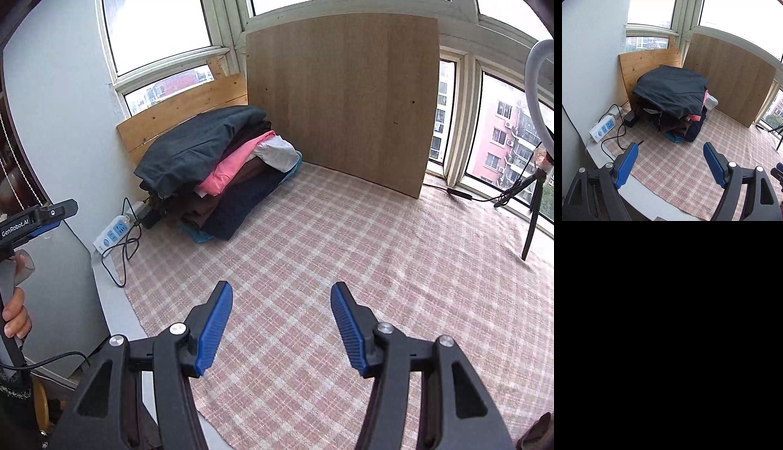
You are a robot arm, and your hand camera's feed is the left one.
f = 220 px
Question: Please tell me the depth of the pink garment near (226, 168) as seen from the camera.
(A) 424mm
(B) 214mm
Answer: A

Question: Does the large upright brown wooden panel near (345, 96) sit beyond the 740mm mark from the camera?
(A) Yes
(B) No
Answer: B

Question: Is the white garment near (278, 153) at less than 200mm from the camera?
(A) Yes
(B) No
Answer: B

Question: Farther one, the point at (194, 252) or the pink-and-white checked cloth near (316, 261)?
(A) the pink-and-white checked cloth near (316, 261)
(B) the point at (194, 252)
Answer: B

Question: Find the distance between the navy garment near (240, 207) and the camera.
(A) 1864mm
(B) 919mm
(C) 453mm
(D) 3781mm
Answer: C

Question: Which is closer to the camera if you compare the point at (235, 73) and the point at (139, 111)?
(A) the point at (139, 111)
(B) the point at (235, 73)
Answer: A

